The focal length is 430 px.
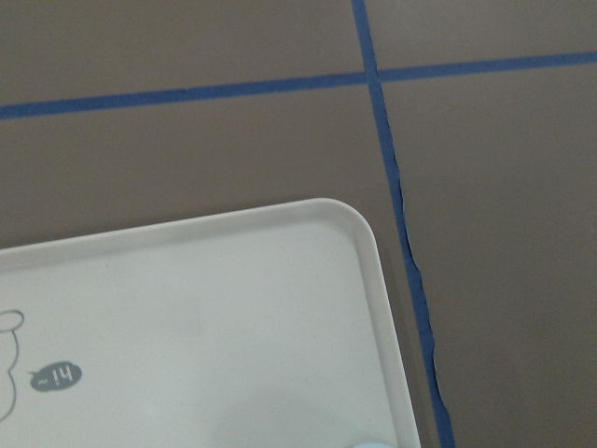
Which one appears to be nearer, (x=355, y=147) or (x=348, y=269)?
(x=348, y=269)

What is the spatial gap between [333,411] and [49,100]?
0.27 metres

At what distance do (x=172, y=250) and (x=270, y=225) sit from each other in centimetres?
6.5

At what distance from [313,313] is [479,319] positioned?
115 millimetres

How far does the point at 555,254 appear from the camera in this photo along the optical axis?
309mm

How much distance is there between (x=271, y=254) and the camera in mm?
281

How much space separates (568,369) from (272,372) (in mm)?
203

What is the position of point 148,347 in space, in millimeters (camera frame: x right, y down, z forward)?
(-92, 74, 265)

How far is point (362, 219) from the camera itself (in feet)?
0.95

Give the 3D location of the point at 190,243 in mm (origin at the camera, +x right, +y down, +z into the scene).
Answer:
(-69, 11, 277)

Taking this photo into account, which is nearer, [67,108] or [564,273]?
[67,108]

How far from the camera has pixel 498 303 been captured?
0.977ft

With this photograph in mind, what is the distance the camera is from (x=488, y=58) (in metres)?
0.33

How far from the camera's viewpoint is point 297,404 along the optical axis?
26.9 centimetres

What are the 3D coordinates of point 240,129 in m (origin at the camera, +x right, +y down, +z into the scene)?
(-0.040, -0.066, 0.297)

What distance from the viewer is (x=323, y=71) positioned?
0.31 metres

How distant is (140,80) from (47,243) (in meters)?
0.12

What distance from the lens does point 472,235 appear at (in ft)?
1.00

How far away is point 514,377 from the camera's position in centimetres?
29.1

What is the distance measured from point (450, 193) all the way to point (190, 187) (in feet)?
0.59

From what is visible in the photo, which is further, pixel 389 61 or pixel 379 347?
pixel 389 61
